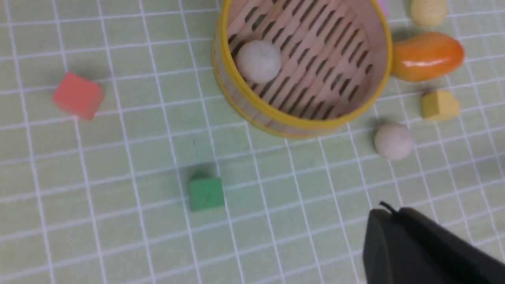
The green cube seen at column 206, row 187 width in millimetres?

around 38mm

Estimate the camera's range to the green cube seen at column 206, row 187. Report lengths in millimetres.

around 397mm

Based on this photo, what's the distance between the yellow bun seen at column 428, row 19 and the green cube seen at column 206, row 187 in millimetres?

around 427mm

